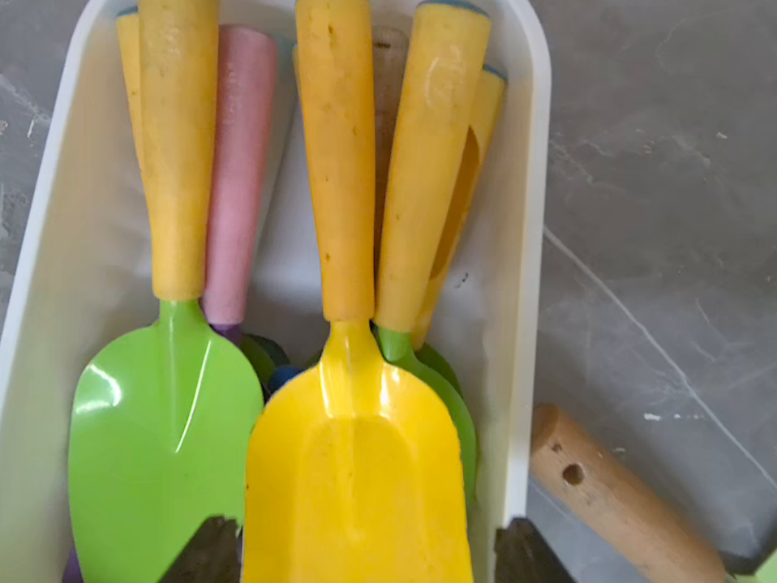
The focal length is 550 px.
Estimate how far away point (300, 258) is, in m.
0.238
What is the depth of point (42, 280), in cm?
18.4
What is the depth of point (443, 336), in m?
0.218
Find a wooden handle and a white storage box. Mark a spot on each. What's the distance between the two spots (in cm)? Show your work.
Wooden handle: pixel (607, 498), depth ≈ 18.3 cm
White storage box: pixel (83, 298), depth ≈ 20.2 cm
Difference in the image plane ≈ 19.4 cm
Depth difference = 20.2 - 18.3 = 1.9 cm
Distance = sqrt(difference in the image plane^2 + depth difference^2) = sqrt(19.4^2 + 1.9^2) = 19.5 cm
